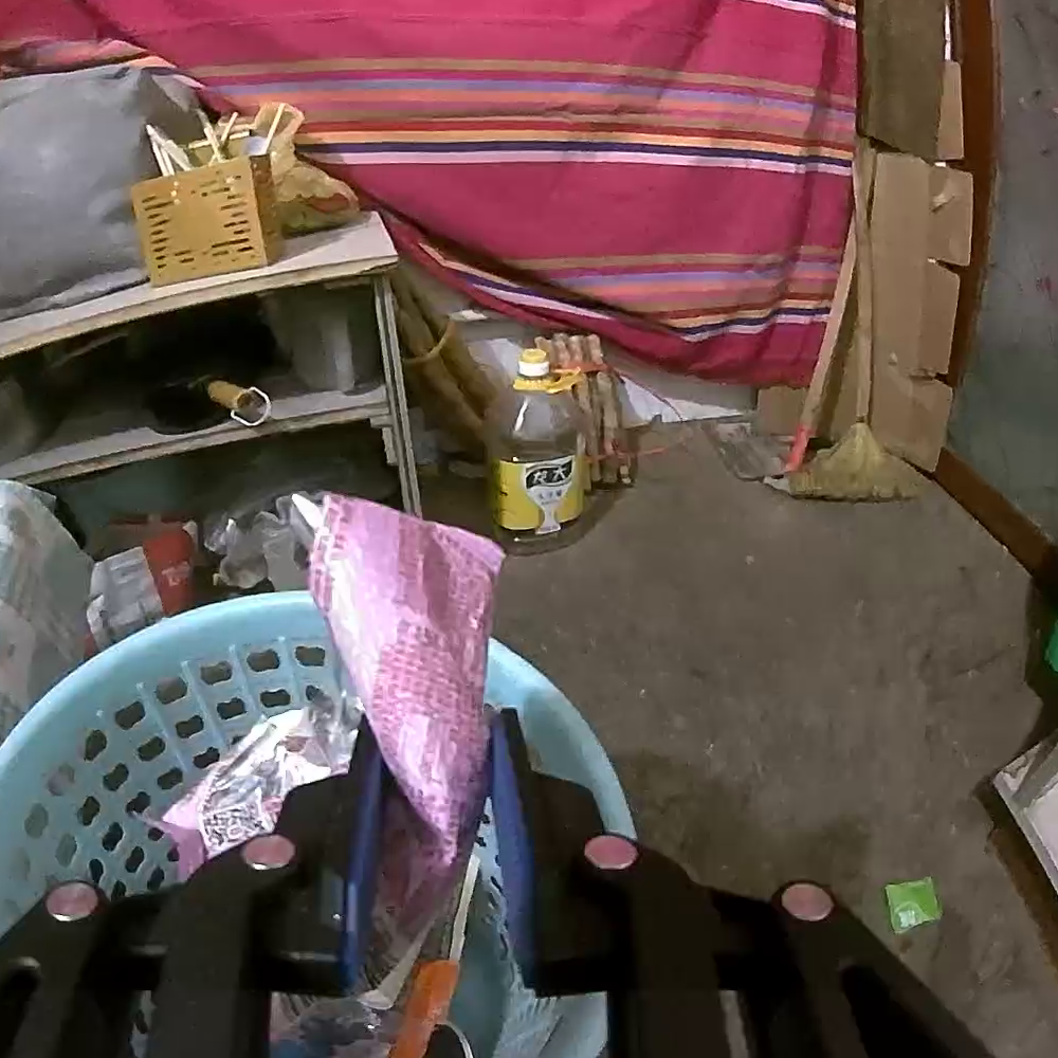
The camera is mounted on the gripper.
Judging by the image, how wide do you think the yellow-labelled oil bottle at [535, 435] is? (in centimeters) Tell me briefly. 15.2 cm wide.
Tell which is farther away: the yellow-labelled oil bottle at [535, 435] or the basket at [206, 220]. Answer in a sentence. It's the yellow-labelled oil bottle.
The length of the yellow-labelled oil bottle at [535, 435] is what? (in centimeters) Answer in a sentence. It's 32.1 cm long.
